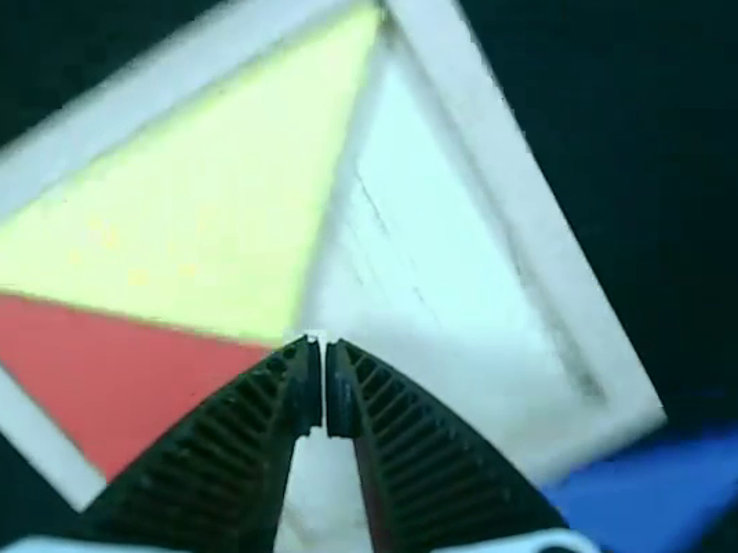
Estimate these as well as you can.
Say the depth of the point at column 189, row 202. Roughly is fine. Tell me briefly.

The distance between the lens and the point at column 189, row 202 is 12 centimetres.

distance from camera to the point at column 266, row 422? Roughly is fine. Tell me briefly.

From the viewpoint of this photo, the point at column 266, row 422 is 10 centimetres away.

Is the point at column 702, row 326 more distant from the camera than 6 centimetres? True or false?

True.

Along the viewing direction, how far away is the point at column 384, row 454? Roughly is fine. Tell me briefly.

The camera sees the point at column 384, row 454 at a depth of 10 centimetres.

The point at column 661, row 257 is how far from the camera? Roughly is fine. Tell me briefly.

The point at column 661, row 257 has a depth from the camera of 14 centimetres.

